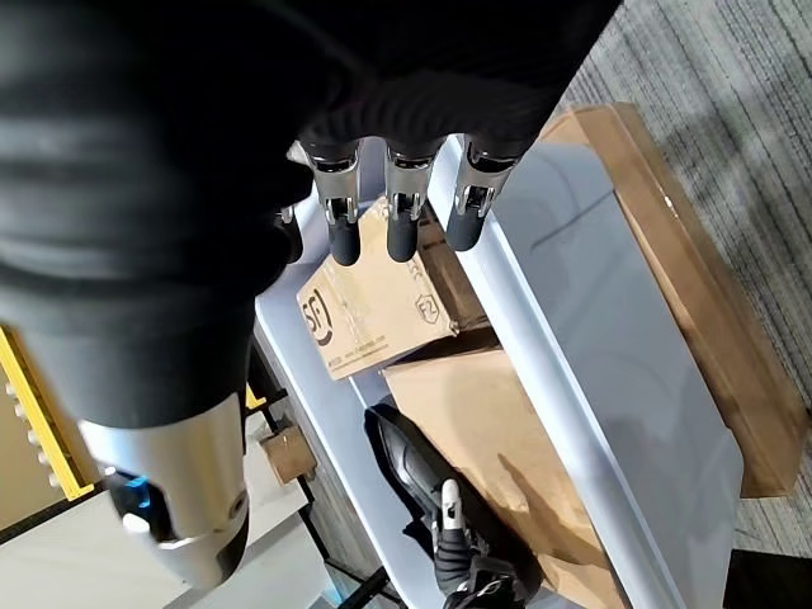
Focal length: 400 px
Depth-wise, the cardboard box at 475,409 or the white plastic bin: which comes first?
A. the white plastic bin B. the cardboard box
A
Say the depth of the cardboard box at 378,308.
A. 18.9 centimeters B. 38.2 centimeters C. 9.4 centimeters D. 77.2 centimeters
B
